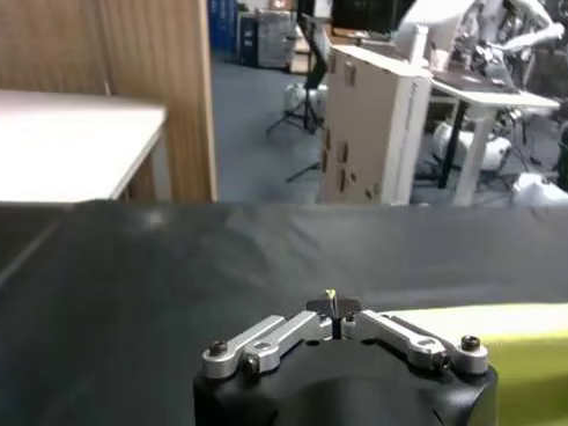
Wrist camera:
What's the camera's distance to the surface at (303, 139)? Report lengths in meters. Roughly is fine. About 3.28m
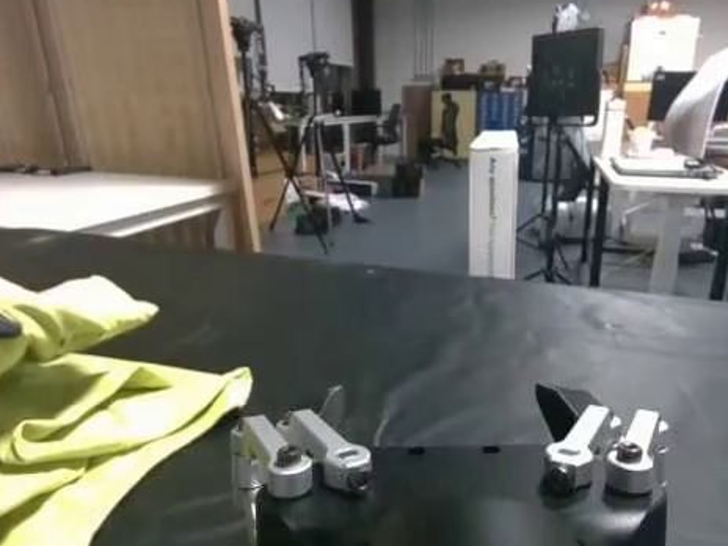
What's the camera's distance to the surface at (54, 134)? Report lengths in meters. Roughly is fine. About 2.19m
